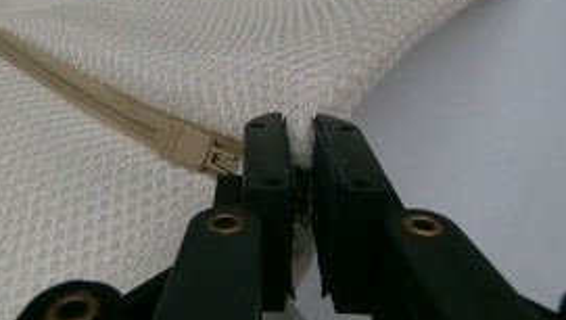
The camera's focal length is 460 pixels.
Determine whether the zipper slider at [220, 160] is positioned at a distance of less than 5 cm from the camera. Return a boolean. False
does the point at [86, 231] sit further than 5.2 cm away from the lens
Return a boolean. True
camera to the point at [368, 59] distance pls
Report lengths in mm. 135 mm
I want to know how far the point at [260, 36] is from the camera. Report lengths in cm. 16.4 cm
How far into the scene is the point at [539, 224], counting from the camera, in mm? 164 mm
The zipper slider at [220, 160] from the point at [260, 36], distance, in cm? 6.5 cm
